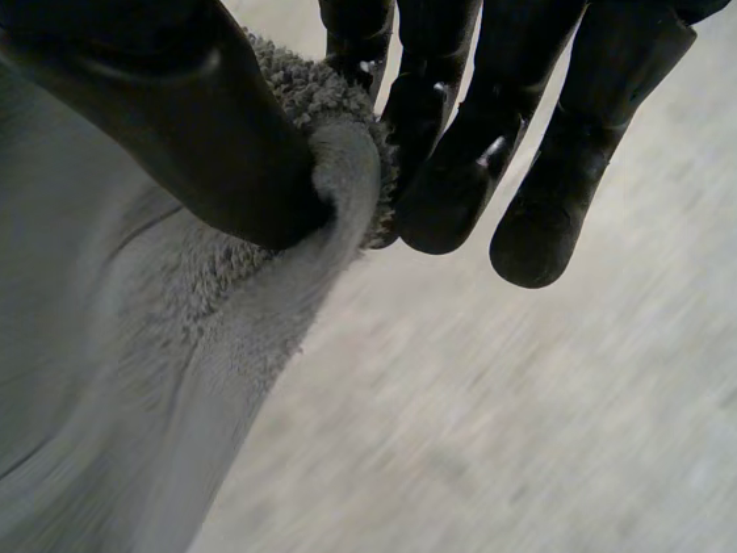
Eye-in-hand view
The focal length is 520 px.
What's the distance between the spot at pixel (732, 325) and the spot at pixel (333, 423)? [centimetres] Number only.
44.9

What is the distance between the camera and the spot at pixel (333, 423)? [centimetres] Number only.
53.2

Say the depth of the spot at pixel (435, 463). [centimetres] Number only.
51.3

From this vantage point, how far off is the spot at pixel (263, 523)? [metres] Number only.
0.495

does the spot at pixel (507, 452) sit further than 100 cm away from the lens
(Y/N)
N

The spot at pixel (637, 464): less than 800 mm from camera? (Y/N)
Y

